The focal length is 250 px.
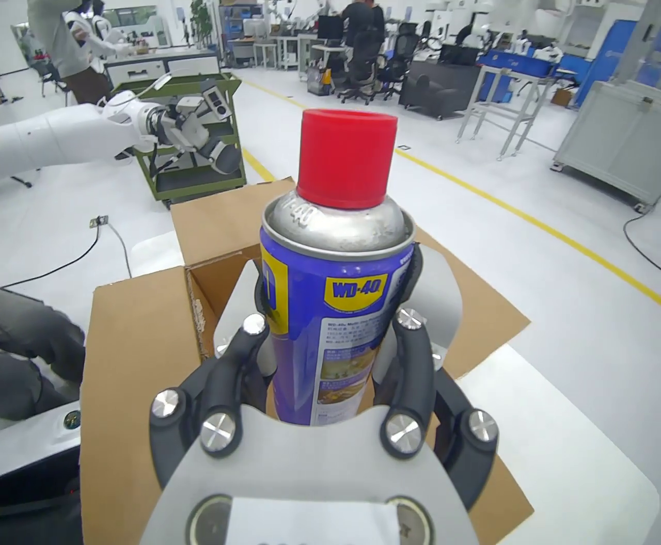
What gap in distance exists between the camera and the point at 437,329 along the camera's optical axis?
8.6cm

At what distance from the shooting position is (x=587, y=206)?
2.03 meters

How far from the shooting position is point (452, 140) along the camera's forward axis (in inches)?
115.58

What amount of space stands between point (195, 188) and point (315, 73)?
11.595ft

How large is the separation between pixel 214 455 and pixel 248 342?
3.4 cm

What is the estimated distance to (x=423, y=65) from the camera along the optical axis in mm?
3184

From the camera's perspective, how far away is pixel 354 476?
0.05 m

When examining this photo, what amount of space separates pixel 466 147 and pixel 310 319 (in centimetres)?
342.8

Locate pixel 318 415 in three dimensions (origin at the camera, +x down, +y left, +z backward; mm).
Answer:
(81, 5, -126)

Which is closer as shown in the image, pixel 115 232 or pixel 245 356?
pixel 245 356

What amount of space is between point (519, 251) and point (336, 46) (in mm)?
4065

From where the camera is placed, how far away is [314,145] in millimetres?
79

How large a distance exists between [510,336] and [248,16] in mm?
6649

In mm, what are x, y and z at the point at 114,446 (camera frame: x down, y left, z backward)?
(168, 192, -202)

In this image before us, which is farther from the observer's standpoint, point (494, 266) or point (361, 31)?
point (361, 31)

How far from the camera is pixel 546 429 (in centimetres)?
35.0

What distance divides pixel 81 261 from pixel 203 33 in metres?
5.26

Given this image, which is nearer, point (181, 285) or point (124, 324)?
point (124, 324)

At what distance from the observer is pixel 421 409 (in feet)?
0.20

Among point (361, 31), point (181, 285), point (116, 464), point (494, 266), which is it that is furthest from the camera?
point (361, 31)

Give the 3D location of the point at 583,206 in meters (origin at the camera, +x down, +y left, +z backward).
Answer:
(-0.488, -2.290, -2.024)

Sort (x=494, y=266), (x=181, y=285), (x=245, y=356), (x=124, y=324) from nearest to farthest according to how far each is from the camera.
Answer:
(x=245, y=356) → (x=124, y=324) → (x=181, y=285) → (x=494, y=266)

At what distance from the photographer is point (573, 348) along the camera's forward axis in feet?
3.68
